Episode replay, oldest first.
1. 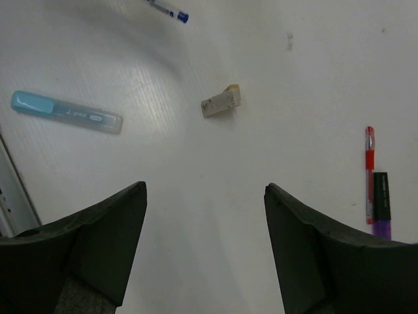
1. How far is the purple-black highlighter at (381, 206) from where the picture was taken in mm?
385 millimetres
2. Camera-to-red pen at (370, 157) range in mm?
390 millimetres
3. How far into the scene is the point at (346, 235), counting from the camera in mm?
75 millimetres
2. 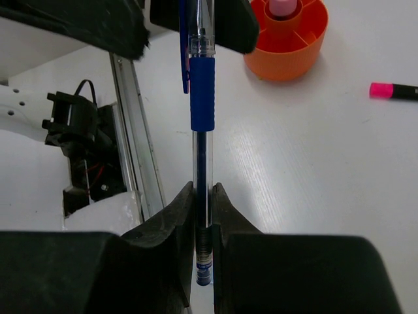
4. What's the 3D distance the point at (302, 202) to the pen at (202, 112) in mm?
355 millimetres
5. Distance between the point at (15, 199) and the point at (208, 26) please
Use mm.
602 millimetres
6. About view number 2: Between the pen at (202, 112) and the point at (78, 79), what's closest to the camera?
the pen at (202, 112)
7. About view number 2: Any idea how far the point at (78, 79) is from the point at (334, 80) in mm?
561 millimetres
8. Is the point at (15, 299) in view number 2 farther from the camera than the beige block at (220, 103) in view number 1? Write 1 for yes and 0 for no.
0
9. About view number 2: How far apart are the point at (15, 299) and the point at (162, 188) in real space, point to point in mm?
450 millimetres
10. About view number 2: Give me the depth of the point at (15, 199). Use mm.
519 millimetres
